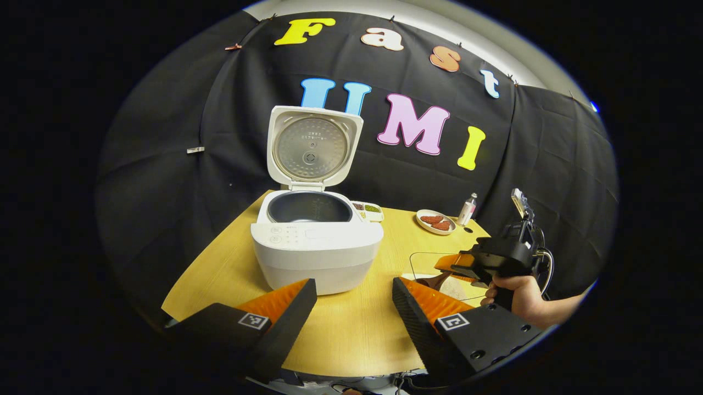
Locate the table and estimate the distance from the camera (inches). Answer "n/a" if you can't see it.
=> (351,323), 10.4 inches
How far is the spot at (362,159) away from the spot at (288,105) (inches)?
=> ~18.9 inches
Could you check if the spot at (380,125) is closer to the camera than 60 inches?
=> Yes
